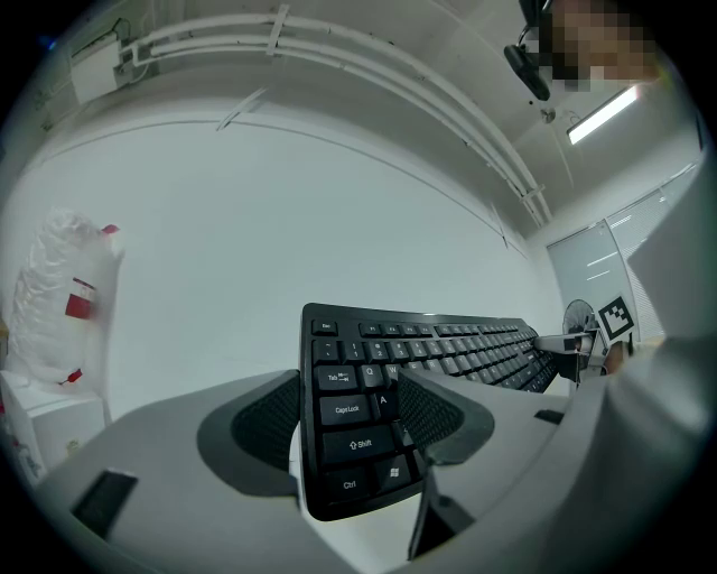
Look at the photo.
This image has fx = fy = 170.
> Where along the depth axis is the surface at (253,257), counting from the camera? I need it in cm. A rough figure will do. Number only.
47
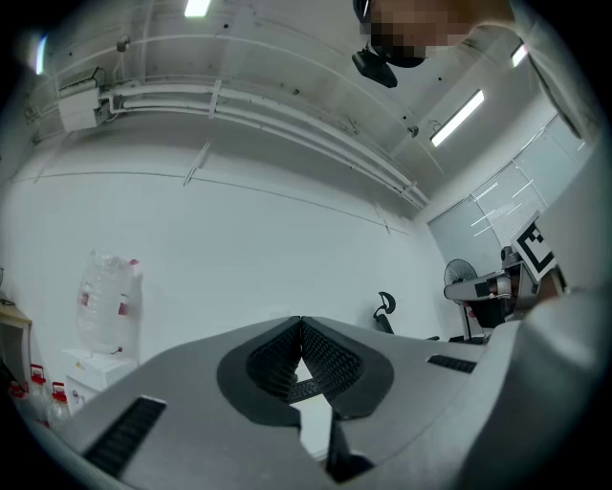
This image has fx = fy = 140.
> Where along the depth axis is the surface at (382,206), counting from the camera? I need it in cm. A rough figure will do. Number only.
245
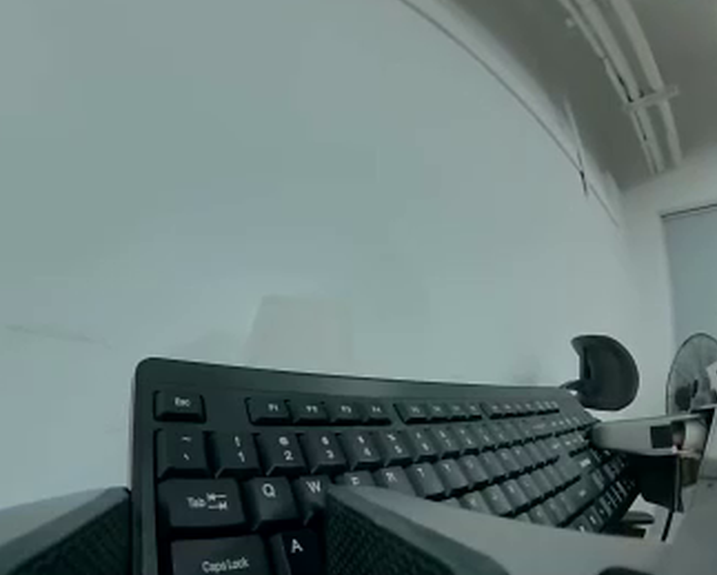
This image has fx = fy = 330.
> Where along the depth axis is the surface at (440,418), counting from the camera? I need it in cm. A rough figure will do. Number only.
17
